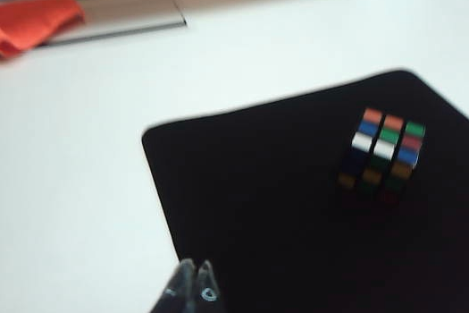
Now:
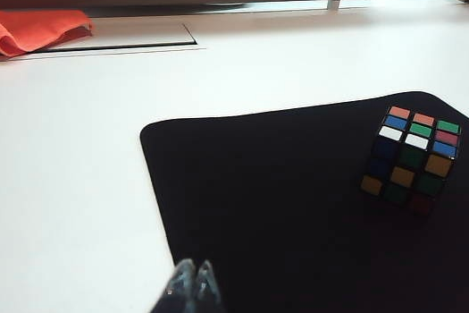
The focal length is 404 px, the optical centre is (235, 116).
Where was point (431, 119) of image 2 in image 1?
[401, 121]
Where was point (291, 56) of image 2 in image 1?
[280, 33]
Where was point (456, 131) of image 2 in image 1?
[421, 133]
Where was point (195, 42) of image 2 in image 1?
[185, 22]
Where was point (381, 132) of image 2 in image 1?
[353, 141]
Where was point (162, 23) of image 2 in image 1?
[151, 0]
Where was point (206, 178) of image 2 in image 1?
[203, 181]
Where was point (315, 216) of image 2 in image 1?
[297, 214]
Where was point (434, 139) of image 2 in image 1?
[400, 146]
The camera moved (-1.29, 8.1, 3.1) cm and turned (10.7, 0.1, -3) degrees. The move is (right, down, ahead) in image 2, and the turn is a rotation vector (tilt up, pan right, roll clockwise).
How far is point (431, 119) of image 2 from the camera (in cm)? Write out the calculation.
Same point in image 1: (401, 121)
Lens distortion: small
With the camera's turn undone = (401, 121) rotated by (-10.7, -0.1, 3) degrees = (401, 206)
Shift in y = 206 − 119 = 87 px
Pixels from centre = 206 − 116 = 90 px
Depth = (focal length × move down − pixels from centre × move ahead) / shift = (404 × 8.1 − 90 × 3.1) / 87 = (3272.4 − 279) / 87 = 2993.4 / 87 = 34.4 cm
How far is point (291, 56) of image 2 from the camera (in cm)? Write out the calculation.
Same point in image 1: (280, 33)
Lens distortion: small
With the camera's turn undone = (280, 33) rotated by (-10.7, -0.1, 3) degrees = (281, 112)
Shift in y = 112 − 56 = 56 px
Pixels from centre = 112 − 116 = -4 px
Depth = (focal length × move down − pixels from centre × move ahead) / shift = (404 × 8.1 − (-4) × 3.1) / 56 = (3272.4 − (-12.4)) / 56 = 3284.8 / 56 = 58.7 cm
